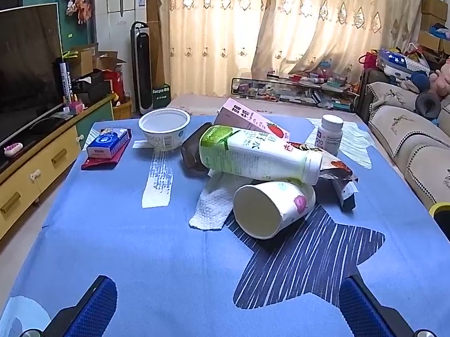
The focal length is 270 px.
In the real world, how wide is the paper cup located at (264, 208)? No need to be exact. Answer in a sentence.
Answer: The real width of the paper cup located at (264, 208) is roughly 6 cm.
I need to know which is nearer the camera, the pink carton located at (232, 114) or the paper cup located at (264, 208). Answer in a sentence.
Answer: In this photo, of the pink carton located at (232, 114) and the paper cup located at (264, 208), the one closer to the camera is the paper cup.
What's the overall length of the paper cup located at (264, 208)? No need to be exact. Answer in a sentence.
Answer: The longest visible dimension of the paper cup located at (264, 208) is 10 cm.
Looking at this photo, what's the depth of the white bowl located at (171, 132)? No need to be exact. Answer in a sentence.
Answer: The white bowl located at (171, 132) lies at roughly 45 cm from the camera.
